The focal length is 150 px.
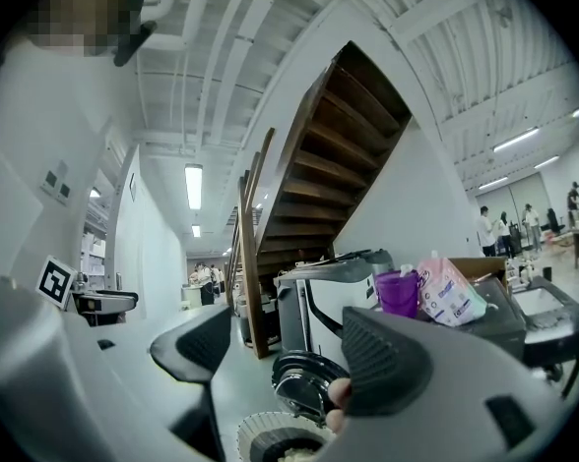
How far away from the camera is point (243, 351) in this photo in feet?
5.343

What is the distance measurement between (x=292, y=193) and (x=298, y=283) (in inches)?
33.30

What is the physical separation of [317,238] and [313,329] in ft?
5.272

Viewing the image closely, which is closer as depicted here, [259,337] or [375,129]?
[375,129]

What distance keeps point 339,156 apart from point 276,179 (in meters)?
0.695

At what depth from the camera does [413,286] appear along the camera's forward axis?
0.412 meters

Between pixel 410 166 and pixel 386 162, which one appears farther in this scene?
pixel 386 162

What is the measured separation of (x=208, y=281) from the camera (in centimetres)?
396.3

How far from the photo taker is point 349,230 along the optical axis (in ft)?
6.769

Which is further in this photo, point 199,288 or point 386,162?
point 199,288

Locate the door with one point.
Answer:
(306, 385)

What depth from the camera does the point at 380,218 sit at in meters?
1.685

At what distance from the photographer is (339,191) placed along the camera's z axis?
5.785ft

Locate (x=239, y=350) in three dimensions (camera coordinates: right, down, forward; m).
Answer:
(-0.694, 1.682, 1.666)

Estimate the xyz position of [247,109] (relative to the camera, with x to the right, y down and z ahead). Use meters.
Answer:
(-0.404, -1.208, 1.208)

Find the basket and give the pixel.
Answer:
(261, 441)

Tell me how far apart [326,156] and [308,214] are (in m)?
0.659

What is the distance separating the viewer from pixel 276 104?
1010mm

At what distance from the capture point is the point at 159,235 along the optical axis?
214.4 centimetres
